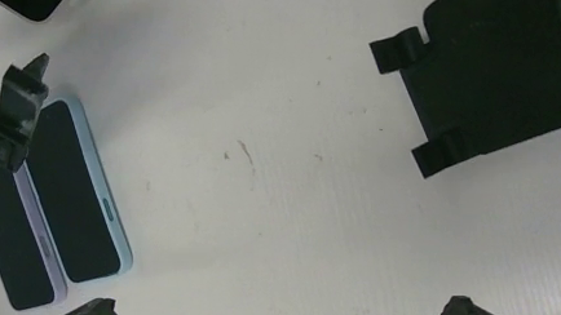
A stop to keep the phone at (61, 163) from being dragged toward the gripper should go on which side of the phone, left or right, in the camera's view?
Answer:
right
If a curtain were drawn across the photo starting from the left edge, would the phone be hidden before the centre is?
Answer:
yes
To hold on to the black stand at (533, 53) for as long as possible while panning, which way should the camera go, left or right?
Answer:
right
